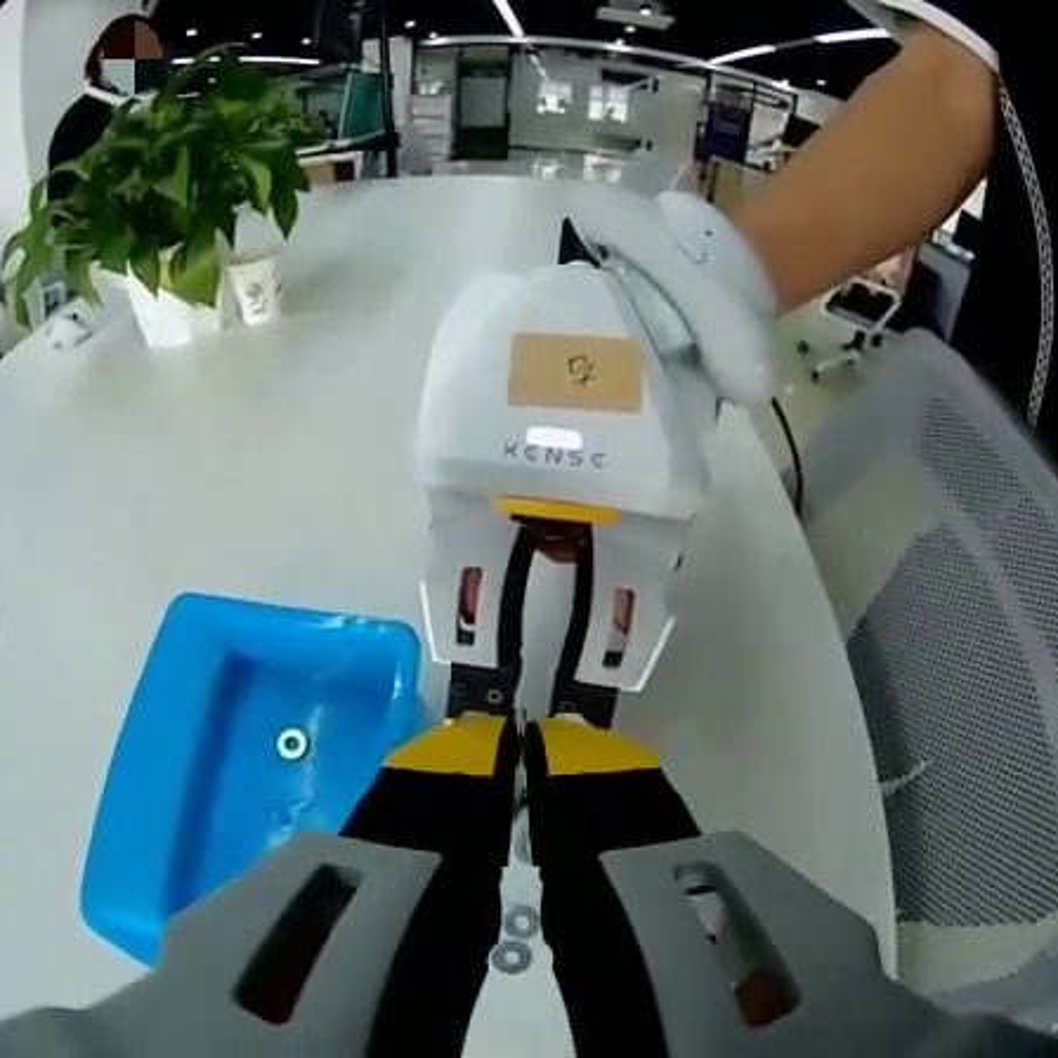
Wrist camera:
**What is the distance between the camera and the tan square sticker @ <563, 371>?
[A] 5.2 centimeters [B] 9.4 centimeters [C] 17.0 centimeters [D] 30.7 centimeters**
B

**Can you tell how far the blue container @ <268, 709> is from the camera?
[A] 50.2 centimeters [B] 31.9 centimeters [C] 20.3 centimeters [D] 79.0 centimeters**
C

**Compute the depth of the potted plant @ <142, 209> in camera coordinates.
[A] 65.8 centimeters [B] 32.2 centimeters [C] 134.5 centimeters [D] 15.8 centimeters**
B

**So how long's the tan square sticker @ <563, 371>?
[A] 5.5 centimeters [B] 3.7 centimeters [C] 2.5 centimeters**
C

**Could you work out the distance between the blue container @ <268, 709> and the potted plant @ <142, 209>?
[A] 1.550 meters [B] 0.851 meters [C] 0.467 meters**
C

